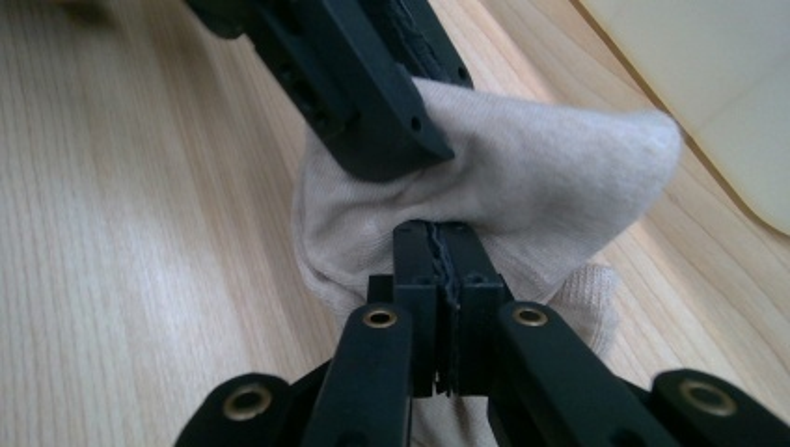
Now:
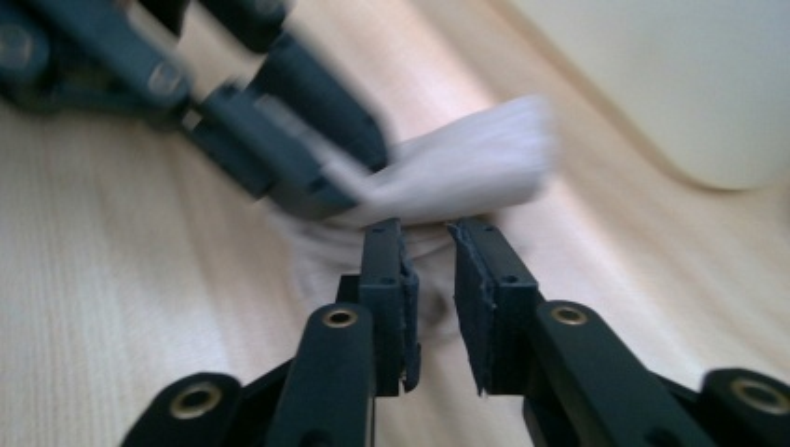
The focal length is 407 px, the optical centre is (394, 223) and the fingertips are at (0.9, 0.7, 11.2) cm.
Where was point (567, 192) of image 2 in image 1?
[641, 229]
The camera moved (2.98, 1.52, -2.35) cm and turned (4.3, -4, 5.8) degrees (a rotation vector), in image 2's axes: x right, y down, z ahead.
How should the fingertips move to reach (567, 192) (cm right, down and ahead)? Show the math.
In image 1: (641, 229)
Lens distortion: small
With the camera's turn undone = (641, 229) rotated by (-4.3, 4, -5.8) degrees = (683, 233)
Disparity in x = 683 - 567 = 116 px
Pixels from centre = 683 - 394 = 289 px
Depth = (focal length · move right - pixels from centre · move ahead) / disparity = (407 · 2.98 - 289 · (-2.35)) / 116 = (1212.86 - (-679.15)) / 116 = 1892.01 / 116 = 16.3 cm
Right of the camera = (x - centre x) · depth / focal length = (567 - 394) · 16.3 / 407 = 6.9 cm
Down from the camera = (y - centre y) · depth / focal length = (192 - 223) · 16.3 / 407 = -1.2 cm
Offset = (right, down, depth) - fingertips = (6.9, -1.2, 16.3) - (0.9, 0.7, 11.2) = (6.0, -1.9, 5.1) cm
Would the fingertips close on that exact spot? no
